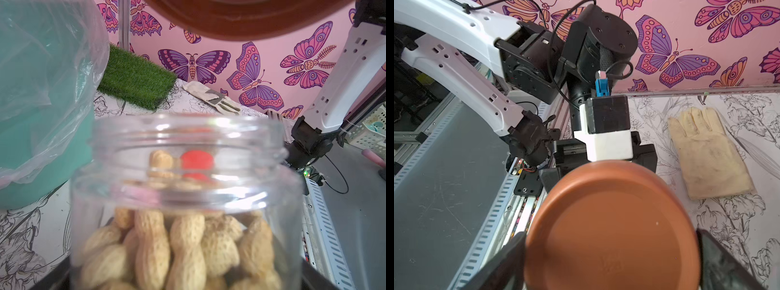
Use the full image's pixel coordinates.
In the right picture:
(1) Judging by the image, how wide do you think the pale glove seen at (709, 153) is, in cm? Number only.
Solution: 13.7
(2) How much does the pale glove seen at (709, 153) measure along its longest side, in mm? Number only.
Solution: 238
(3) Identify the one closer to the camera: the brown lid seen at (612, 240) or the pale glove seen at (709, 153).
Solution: brown lid
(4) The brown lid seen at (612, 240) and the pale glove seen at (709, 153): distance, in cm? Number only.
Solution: 44.7
